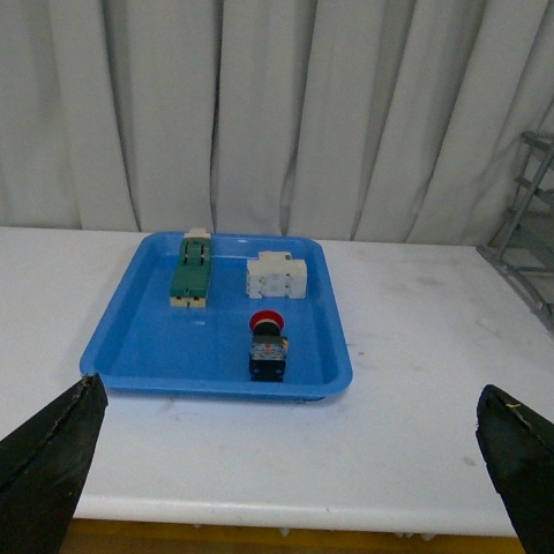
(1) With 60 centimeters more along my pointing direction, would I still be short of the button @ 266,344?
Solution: nope
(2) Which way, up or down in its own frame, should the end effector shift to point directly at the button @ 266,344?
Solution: down
